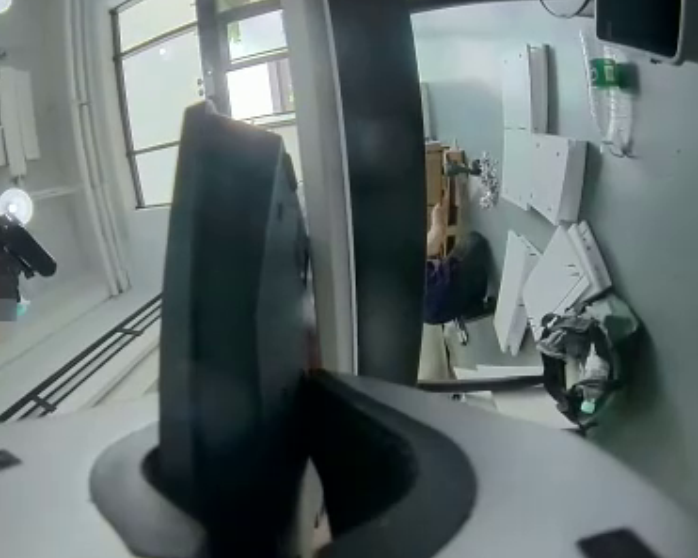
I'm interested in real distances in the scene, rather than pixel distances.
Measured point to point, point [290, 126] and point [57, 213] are 3879 millimeters apart.
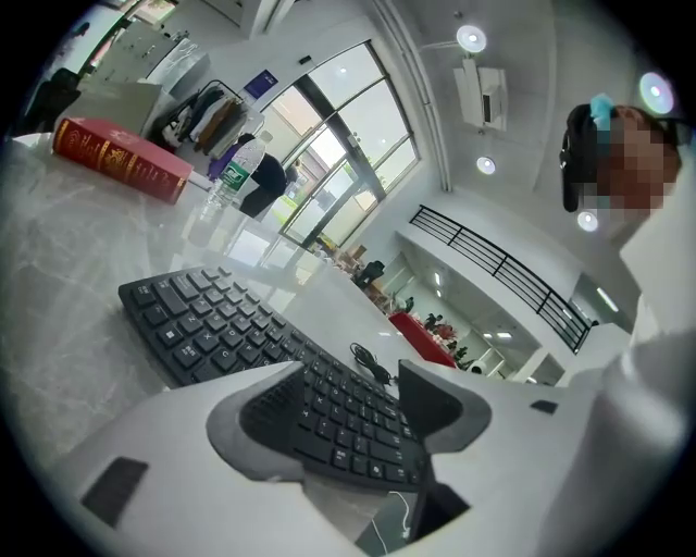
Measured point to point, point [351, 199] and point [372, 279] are 1909 millimeters apart.
